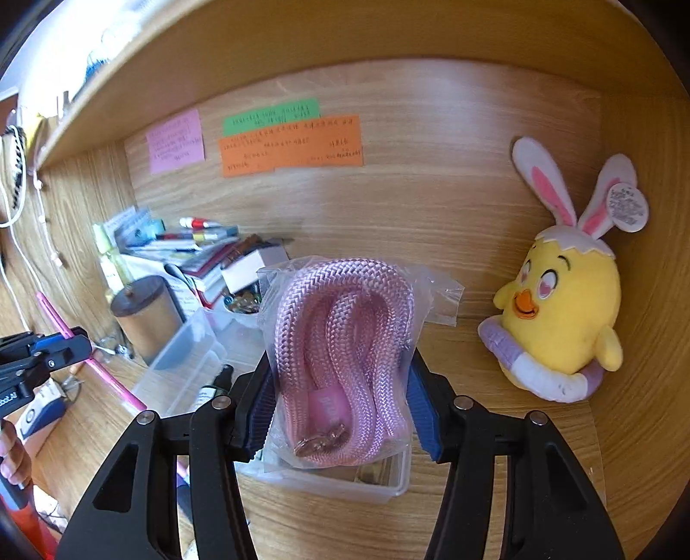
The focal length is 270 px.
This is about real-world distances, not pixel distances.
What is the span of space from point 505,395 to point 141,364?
0.506m

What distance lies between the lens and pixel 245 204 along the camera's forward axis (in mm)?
366

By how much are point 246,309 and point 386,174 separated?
24.6 cm

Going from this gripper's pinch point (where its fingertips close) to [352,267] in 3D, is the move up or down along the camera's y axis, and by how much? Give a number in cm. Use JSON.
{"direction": "up", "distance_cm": 4.3}

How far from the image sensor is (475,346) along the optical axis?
31.3cm

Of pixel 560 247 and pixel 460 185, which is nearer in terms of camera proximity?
pixel 560 247

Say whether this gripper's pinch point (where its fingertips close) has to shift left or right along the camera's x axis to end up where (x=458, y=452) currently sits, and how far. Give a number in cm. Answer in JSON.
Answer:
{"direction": "right", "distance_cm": 3.1}

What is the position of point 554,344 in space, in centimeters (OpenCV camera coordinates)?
(19.2, 5.2, 17.7)

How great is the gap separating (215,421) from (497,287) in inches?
14.44

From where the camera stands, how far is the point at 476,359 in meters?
0.294

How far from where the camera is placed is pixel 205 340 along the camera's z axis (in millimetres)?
309

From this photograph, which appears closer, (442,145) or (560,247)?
(560,247)

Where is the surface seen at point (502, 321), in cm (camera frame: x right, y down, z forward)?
(18.0, 3.9, 25.5)

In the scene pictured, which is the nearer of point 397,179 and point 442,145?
point 442,145

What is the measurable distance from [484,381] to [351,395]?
23.9cm

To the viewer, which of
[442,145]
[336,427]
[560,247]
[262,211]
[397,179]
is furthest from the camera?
[262,211]

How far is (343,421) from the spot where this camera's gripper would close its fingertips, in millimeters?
31

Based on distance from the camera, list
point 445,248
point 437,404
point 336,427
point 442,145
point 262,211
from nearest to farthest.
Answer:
1. point 437,404
2. point 336,427
3. point 442,145
4. point 445,248
5. point 262,211

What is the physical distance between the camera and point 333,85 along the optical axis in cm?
24.6

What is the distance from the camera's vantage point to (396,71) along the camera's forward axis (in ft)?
0.720

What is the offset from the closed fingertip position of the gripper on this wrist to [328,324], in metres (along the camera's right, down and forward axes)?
(-0.005, -0.022, -0.028)

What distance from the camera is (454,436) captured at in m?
0.064

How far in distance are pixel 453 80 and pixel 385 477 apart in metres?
0.405

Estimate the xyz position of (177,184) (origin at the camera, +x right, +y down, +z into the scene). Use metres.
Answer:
(-0.281, -0.176, 0.375)

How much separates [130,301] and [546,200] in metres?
0.510

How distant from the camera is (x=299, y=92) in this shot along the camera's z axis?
25.8 cm

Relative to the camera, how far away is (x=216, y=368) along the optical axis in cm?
31.2
